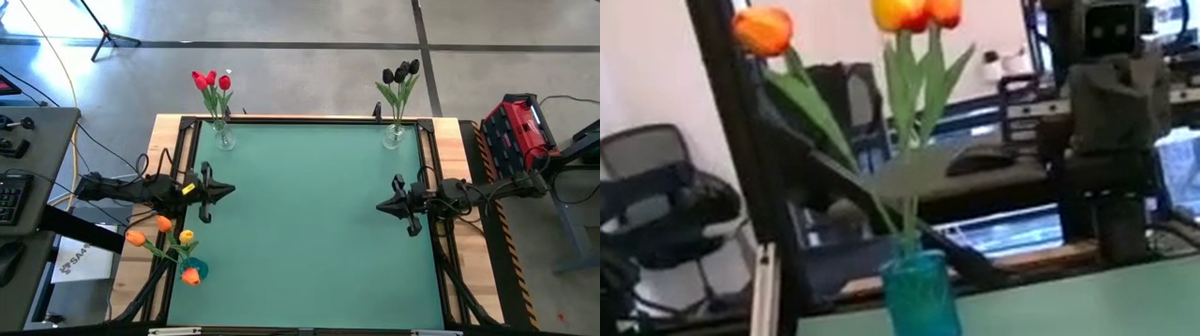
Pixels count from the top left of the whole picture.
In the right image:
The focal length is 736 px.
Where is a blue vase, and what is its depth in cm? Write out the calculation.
Position in the image: (919, 301)
Edges: (887, 306), (953, 290)
Apparent size = √((953 − 887)² + (306 − 290)²) = 68 px
True size ≈ 6.2 cm
Depth = focal length × true size ÷ apparent size = 736 × 6.2 ÷ 68 = 67.1 cm
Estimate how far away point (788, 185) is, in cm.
76.5
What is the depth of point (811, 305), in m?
0.798
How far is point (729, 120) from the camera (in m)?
0.738
